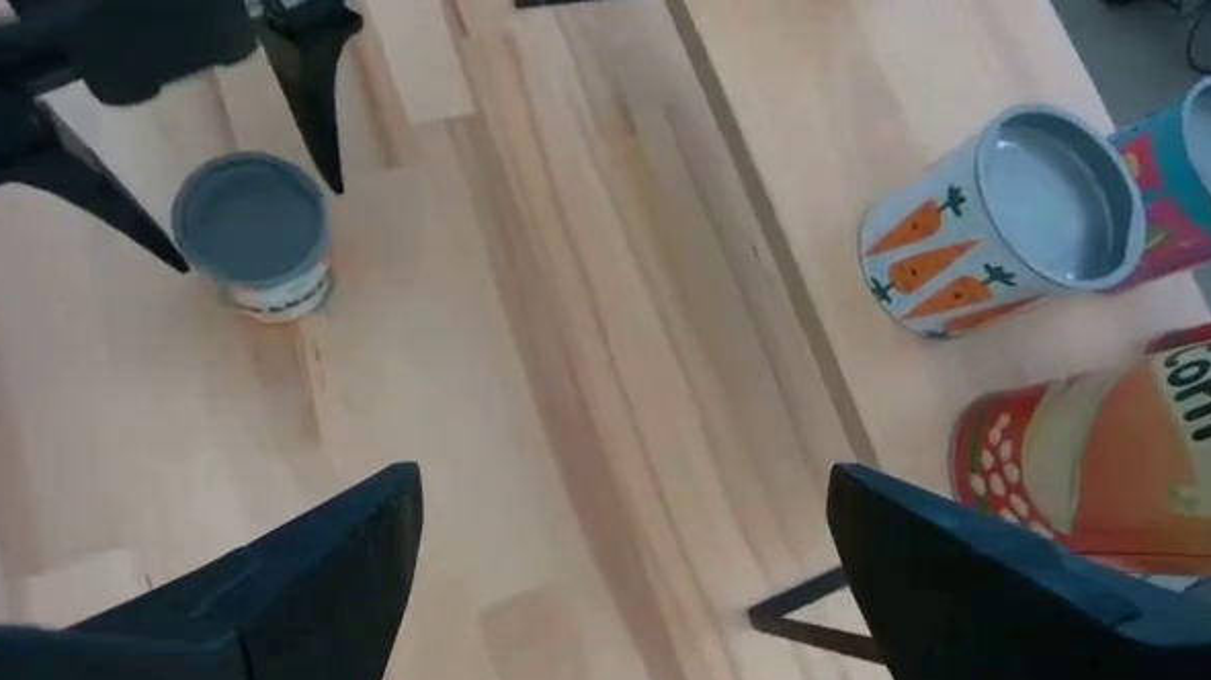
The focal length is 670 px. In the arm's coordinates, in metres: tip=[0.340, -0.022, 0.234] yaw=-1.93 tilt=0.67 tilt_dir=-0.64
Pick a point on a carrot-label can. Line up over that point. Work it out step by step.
Carrot-label can: at (988, 216)
Going straight down, the gripper lands at: (488, 540)
Offset right in the image: about 0.128 m
Offset up in the image: about 0.089 m
Image right, in the arm's axes = (cos(yaw), sin(yaw)) = (cos(-1.93), sin(-1.93)) = (-0.352, -0.936)
Image up, in the arm's axes = (-sin(yaw), cos(yaw)) = (0.936, -0.352)
Move = offset right * image right + offset up * image up = 0.128 * (-0.352, -0.936) + 0.089 * (0.936, -0.352) = (0.038, -0.151) m
Goal = tip + move = (0.340, -0.022) + (0.038, -0.151) = (0.378, -0.173) m
Length of the move = sqrt(0.038^2 + (-0.151)^2) = 0.156 m
Lined up before moving (within 0.02 m)? 0.156 >= 0.02, so no
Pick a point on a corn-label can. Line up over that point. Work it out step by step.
Corn-label can: at (1109, 461)
Going straight down, the gripper lands at: (488, 540)
Offset right in the image: about 0.157 m
Offset up in the image: about 0.016 m
Image right, in the arm's axes = (cos(yaw), sin(yaw)) = (cos(-1.93), sin(-1.93)) = (-0.352, -0.936)
Image up, in the arm's axes = (-sin(yaw), cos(yaw)) = (0.936, -0.352)
Move = offset right * image right + offset up * image up = 0.157 * (-0.352, -0.936) + 0.016 * (0.936, -0.352) = (-0.040, -0.153) m
Goal = tip + move = (0.340, -0.022) + (-0.040, -0.153) = (0.300, -0.175) m
Length of the move = sqrt((-0.040)^2 + (-0.153)^2) = 0.158 m
Lined up before moving (within 0.02 m)? 0.158 >= 0.02, so no
